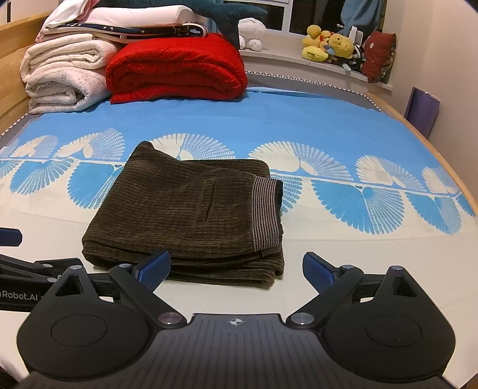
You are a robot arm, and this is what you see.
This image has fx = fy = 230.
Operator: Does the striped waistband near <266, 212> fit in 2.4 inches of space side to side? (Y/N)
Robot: Y
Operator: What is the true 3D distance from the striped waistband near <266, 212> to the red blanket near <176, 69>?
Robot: 28.7 inches
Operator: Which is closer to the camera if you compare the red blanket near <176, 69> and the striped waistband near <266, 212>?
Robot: the striped waistband
